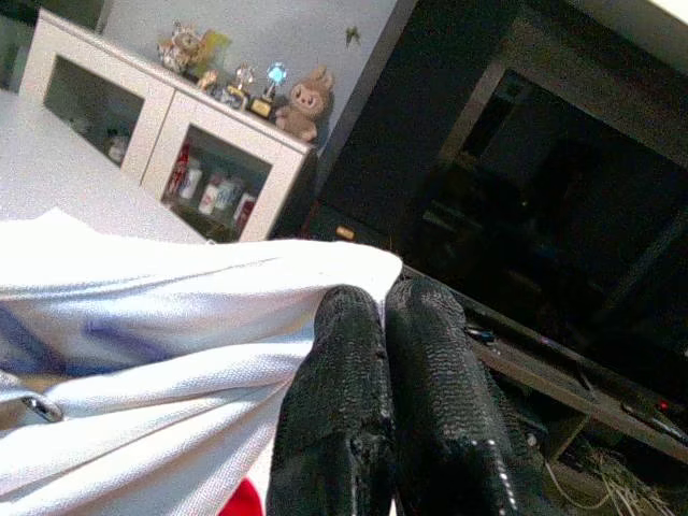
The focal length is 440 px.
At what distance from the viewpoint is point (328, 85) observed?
136.7cm

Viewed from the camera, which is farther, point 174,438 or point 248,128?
point 248,128

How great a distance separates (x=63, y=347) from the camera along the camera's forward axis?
112 millimetres

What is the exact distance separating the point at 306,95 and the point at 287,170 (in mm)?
344

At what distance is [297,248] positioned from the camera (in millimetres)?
105

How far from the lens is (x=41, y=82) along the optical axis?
1092 mm

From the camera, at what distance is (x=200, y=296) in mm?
101

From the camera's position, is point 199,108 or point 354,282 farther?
point 199,108

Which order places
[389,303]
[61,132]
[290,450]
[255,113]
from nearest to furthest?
[290,450]
[389,303]
[61,132]
[255,113]

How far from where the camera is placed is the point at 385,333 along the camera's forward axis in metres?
0.083

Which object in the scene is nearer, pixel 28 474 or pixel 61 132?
pixel 28 474

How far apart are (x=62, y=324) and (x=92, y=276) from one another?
16 mm

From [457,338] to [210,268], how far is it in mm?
60

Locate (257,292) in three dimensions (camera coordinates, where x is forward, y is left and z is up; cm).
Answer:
(9.9, 2.0, -0.9)

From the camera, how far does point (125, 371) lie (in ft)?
0.360

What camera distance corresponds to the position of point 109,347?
0.111m

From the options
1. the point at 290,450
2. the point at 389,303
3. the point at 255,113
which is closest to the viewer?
the point at 290,450

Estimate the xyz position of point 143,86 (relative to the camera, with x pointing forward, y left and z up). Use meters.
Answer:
(1.095, 0.510, 0.426)

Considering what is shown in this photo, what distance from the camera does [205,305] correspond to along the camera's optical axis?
4.00 inches

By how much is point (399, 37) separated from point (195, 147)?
0.609 metres

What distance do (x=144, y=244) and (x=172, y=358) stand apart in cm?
3.0

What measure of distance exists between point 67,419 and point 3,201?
590mm

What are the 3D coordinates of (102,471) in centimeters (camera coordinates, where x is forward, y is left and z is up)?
(10.3, 5.7, -5.2)
